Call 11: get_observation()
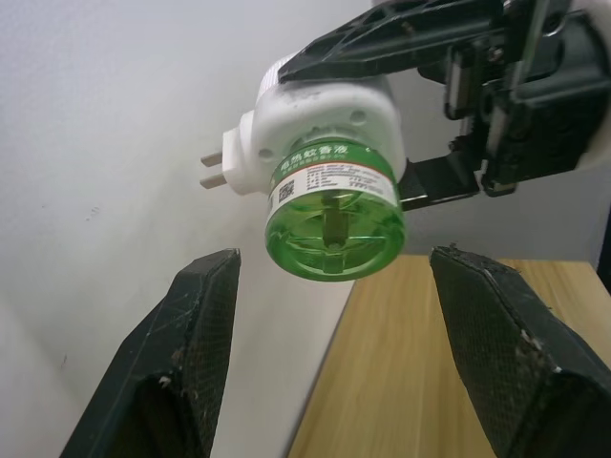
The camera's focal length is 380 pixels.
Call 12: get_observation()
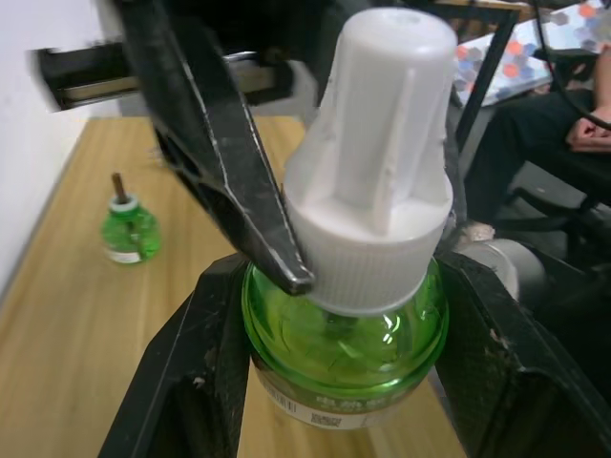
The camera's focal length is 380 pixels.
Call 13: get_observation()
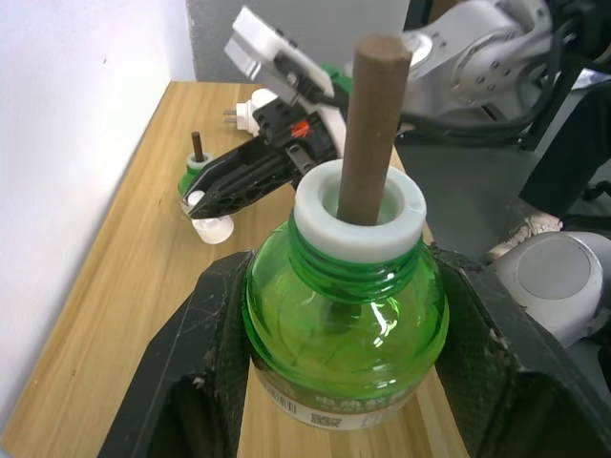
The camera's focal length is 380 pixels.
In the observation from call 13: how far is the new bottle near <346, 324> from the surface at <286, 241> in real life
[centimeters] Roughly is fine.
About 2cm.
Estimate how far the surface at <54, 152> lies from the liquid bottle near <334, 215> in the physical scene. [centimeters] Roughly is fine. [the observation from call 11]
About 14cm.
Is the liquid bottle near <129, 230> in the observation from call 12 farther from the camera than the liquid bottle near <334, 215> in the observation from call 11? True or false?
True.
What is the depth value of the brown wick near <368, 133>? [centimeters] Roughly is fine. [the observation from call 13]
About 6cm.
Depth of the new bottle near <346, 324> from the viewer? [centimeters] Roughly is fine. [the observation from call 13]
About 7cm.
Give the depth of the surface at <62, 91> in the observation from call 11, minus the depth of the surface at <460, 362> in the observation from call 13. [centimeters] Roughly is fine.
10cm.
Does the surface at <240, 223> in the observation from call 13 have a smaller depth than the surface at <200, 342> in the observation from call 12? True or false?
False.
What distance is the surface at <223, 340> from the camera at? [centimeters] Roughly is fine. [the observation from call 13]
About 6cm.
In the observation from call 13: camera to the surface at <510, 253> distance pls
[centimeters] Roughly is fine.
About 33cm.
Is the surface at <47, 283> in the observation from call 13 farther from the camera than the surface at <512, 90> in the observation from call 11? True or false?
True.
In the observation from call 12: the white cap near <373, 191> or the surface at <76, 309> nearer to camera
The white cap near <373, 191>.
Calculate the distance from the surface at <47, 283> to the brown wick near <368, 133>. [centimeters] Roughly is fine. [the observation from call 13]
About 28cm.
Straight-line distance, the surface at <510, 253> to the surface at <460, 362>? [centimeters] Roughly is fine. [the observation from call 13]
About 29cm.
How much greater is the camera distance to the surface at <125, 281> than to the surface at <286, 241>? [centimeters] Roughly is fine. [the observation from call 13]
About 20cm.
